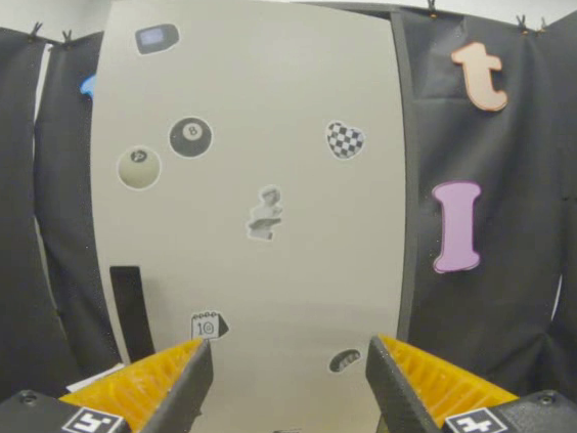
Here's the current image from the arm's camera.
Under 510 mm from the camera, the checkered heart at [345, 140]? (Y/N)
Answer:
Y
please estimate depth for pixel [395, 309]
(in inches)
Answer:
16.3 in
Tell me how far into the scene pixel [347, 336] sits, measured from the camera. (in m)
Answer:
0.400 m
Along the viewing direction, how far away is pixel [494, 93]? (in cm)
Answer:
82.9 cm
